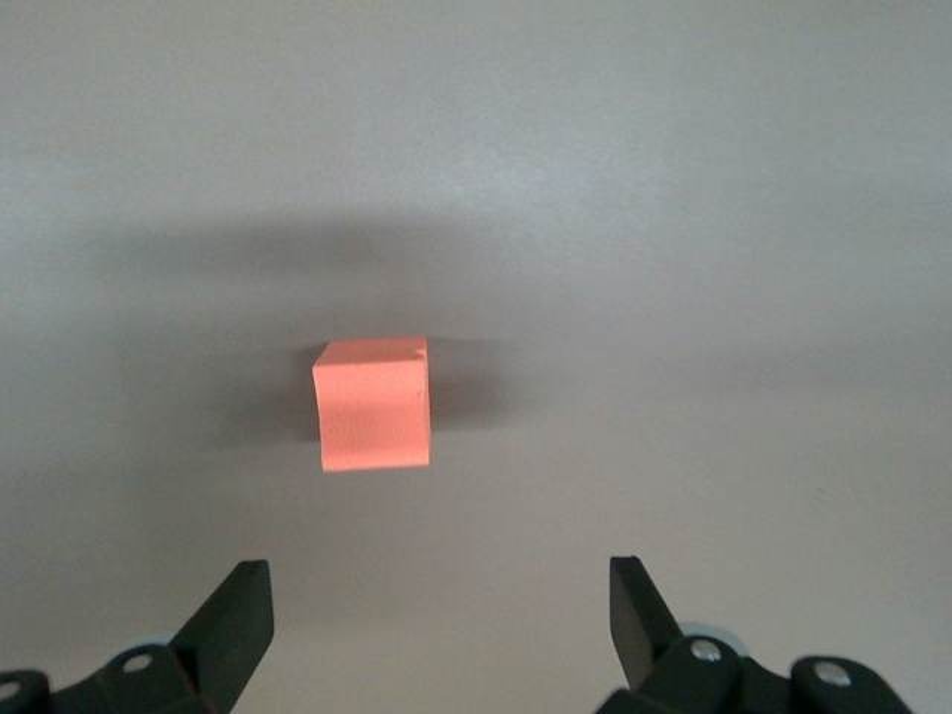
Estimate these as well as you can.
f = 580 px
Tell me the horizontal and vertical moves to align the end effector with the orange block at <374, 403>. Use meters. 0.044 to the left; 0.020 up
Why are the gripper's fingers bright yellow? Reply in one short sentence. The gripper's fingers are black, not yellow.
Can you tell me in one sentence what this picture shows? A small orange-pink block sits on a plain grey surface, with two black gripper fingers reaching in from the bottom of the picture.
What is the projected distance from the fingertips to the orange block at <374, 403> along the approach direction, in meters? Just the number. 0.144
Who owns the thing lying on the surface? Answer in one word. Unknown
